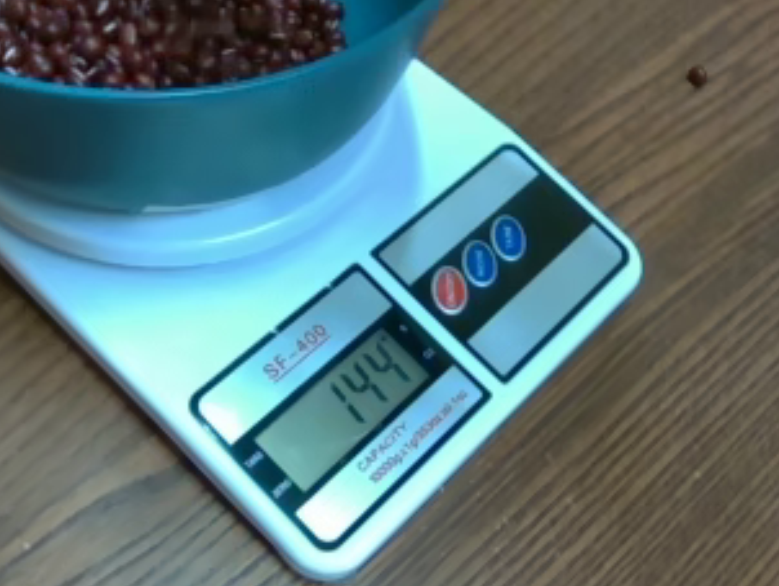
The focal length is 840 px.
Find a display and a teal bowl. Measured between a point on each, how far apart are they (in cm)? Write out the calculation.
Display: pixel (370, 383), depth ≈ 23.5 cm
Teal bowl: pixel (174, 148), depth ≈ 18.4 cm
Difference across the image ≈ 6.9 cm
Depth difference = 23.5 - 18.4 = 5.1 cm
Total distance = sqrt(difference across the image^2 + depth difference^2) = sqrt(6.9^2 + 5.1^2) = 8.6 cm
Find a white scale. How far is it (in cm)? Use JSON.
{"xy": [334, 318], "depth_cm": 24.0}
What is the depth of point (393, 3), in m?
0.250
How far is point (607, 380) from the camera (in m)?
0.263
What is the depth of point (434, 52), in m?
0.322
